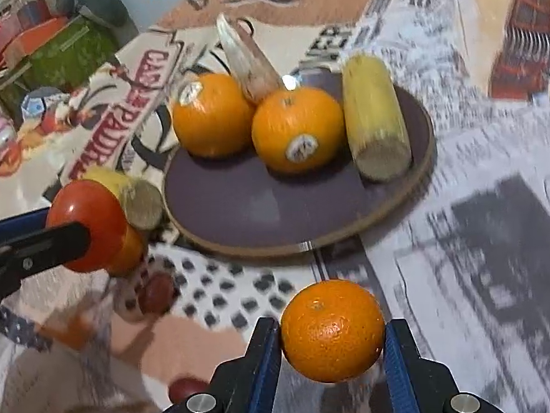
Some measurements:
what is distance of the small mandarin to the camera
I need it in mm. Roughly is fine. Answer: ~110 millimeters.
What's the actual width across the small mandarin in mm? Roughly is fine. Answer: ~32 millimeters.
